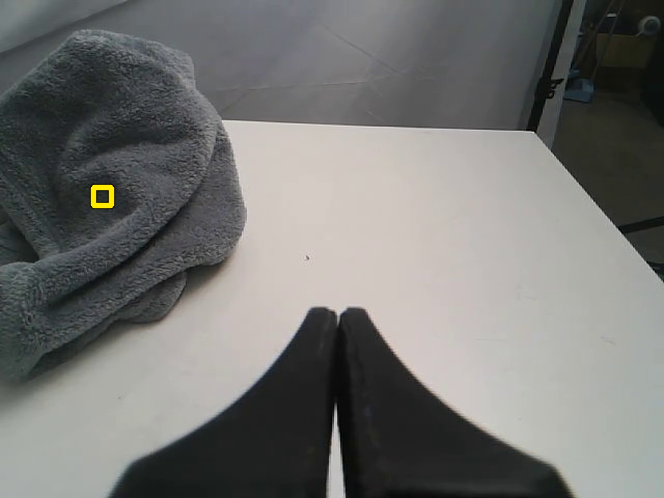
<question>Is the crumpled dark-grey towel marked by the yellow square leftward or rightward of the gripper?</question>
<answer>left</answer>
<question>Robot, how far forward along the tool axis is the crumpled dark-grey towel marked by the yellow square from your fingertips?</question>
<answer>0.229 m</answer>
